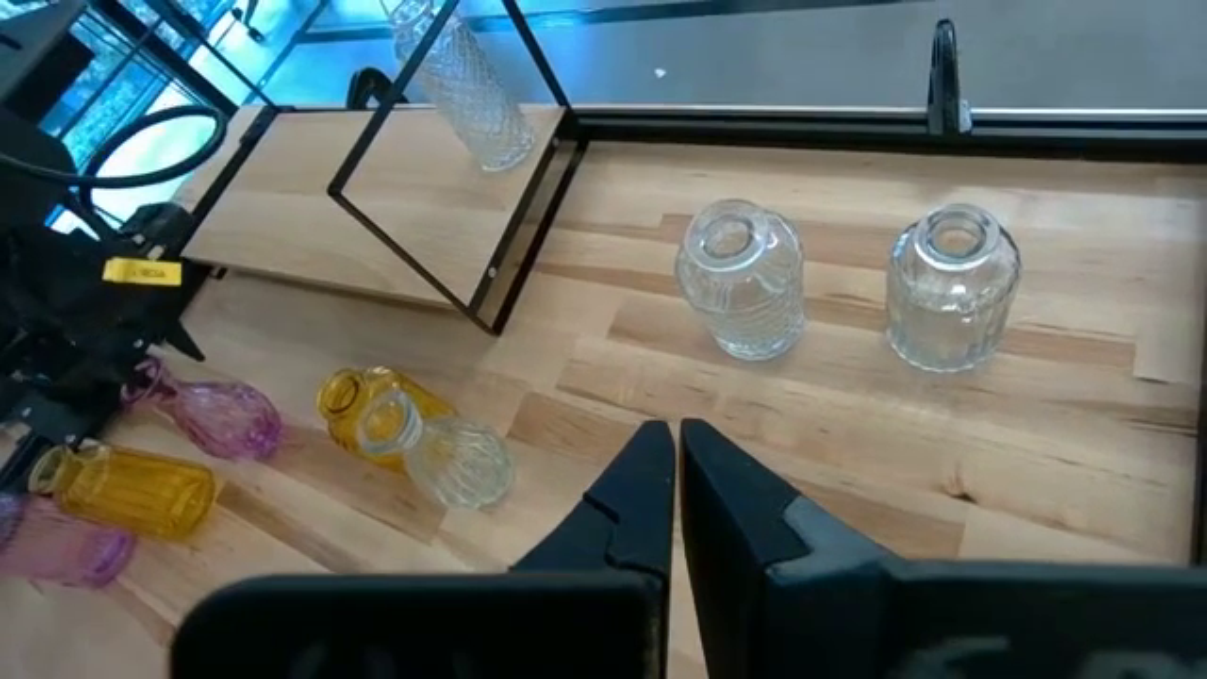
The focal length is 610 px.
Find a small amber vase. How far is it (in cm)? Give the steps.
Location: (140, 491)
Edges: (114, 525), (131, 449)
Size in the image = √((131 - 114)² + (525 - 449)²) = 78 px
Physical size ≈ 5.7 cm
Depth = focal length · physical size / size in the image = 610 · 5.7 / 78 = 44.6 cm
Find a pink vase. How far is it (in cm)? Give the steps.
Location: (229, 417)
Edges: (194, 440), (211, 382)
Size in the image = √((211 - 194)² + (440 - 382)²) = 60 px
Physical size ≈ 4.6 cm
Depth = focal length · physical size / size in the image = 610 · 4.6 / 60 = 46.8 cm
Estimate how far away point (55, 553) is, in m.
0.478
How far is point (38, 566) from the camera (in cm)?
47.2
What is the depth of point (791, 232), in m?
0.334
